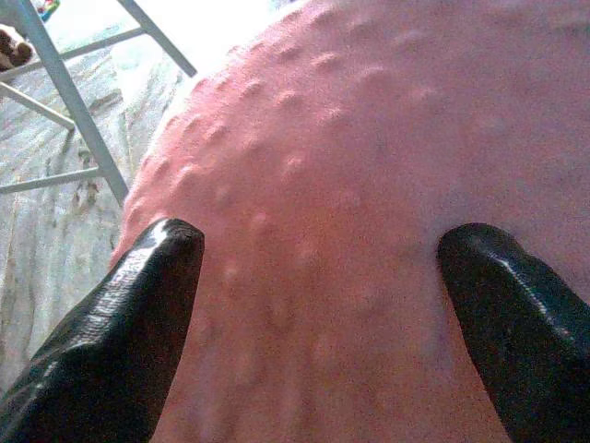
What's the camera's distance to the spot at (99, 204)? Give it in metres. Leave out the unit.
0.747
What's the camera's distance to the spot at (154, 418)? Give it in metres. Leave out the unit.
0.070
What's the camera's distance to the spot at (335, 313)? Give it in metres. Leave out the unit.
0.100
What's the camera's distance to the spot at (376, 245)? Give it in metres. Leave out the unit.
0.103
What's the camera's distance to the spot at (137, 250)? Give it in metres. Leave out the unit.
0.080
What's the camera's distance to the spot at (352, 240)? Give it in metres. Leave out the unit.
0.105
